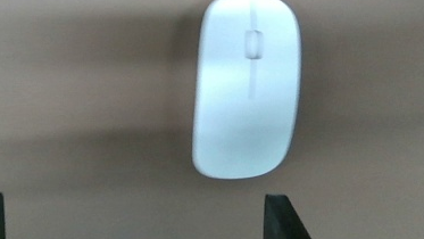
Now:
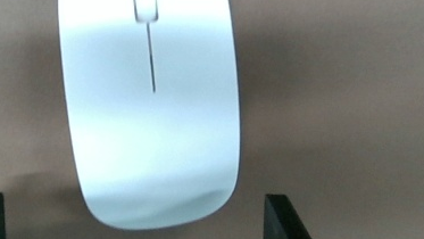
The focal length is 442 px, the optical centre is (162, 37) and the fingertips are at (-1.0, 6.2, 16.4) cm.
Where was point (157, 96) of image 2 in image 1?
[251, 102]
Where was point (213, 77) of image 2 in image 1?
[283, 96]
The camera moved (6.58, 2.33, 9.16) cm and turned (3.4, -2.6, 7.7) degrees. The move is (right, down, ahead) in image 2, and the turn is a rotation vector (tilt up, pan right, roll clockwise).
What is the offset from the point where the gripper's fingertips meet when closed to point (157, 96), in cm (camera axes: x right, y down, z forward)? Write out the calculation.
Same point in image 1: (251, 102)
Lens distortion: small
Without the rotation = (251, 102) rotated by (-3.4, 2.6, -7.7) degrees = (283, 116)
Shift in x = 283 − 157 = 126 px
Pixels from centre = 283 − 162 = 121 px
Depth = (focal length × move right − pixels from centre × move ahead) / shift = (442 × 6.58 − 121 × 9.16) / 126 = (2908.36 − 1108.36) / 126 = 1800 / 126 = 14.3 cm
Right of the camera = (x − centre x) × depth / focal length = (157 − 162) × 14.3 / 442 = -0.2 cm
Down from the camera = (y − centre y) × depth / focal length = (96 − 37) × 14.3 / 442 = 1.9 cm
Offset = (right, down, depth) − fingertips = (-0.2, 1.9, 14.3) − (-1.0, 6.2, 16.4) = (0.8, -4.3, -2.1) cm
Between the fingers? no
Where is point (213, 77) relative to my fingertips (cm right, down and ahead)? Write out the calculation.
Same point in image 1: (283, 96)
Lens distortion: small
Without the rotation = (283, 96) rotated by (-3.4, 2.6, -7.7) degrees = (315, 105)
Shift in x = 315 − 213 = 102 px
Pixels from centre = 315 − 162 = 153 px
Depth = (focal length × move right − pixels from centre × move ahead) / shift = (442 × 6.58 − 153 × 9.16) / 102 = (2908.36 − 1401.48) / 102 = 1506.88 / 102 = 14.8 cm
Right of the camera = (x − centre x) × depth / focal length = (213 − 162) × 14.8 / 442 = 1.7 cm
Down from the camera = (y − centre y) × depth / focal length = (77 − 37) × 14.8 / 442 = 1.3 cm
Offset = (right, down, depth) − fingertips = (1.7, 1.3, 14.8) − (-1.0, 6.2, 16.4) = (2.7, -4.9, -1.6) cm
Between the fingers? no
